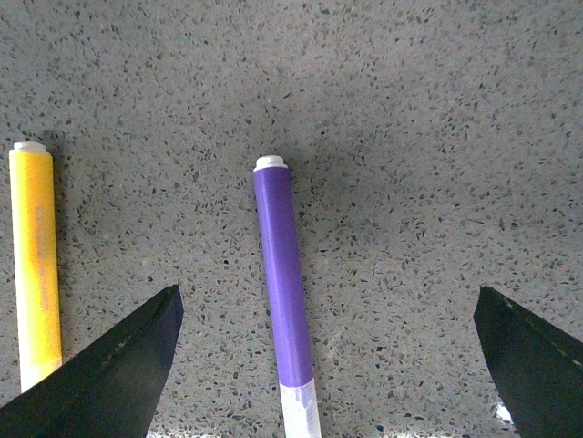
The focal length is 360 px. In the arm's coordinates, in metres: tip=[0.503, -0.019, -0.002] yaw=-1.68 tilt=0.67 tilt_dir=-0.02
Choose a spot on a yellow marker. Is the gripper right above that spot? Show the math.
Yellow marker: pixel (31, 161)
Where the gripper would land: (318, 292)
Error right in the image ~ -0.125 m
Error up in the image ~ 0.053 m
Image right, in the arm's axes = (cos(yaw), sin(yaw)) = (cos(-1.68), sin(-1.68)) = (-0.109, -0.994)
Image up, in the arm's axes = (-sin(yaw), cos(yaw)) = (0.994, -0.109)
Move = error right * image right + error up * image up = -0.125 * (-0.109, -0.994) + 0.053 * (0.994, -0.109) = (0.066, 0.118) m
Target = tip + move = (0.503, -0.019) + (0.066, 0.118) = (0.569, 0.099) m
Distance to move = sqrt(0.066**2 + 0.118**2) = 0.135 m
Lined up (within 0.02 m)? 0.135 >= 0.02, so no
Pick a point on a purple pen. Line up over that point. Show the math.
Purple pen: pixel (270, 173)
Where the gripper would land: (318, 292)
Error right in the image ~ -0.020 m
Error up in the image ~ 0.048 m
Image right, in the arm's axes = (cos(yaw), sin(yaw)) = (cos(-1.68), sin(-1.68)) = (-0.109, -0.994)
Image up, in the arm's axes = (-sin(yaw), cos(yaw)) = (0.994, -0.109)
Move = error right * image right + error up * image up = -0.020 * (-0.109, -0.994) + 0.048 * (0.994, -0.109) = (0.050, 0.015) m
Target = tip + move = (0.503, -0.019) + (0.050, 0.015) = (0.553, -0.004) m
Distance to move = sqrt(0.050**2 + 0.015**2) = 0.052 m
Lined up already (within 0.02 m)? 0.052 >= 0.02, so no
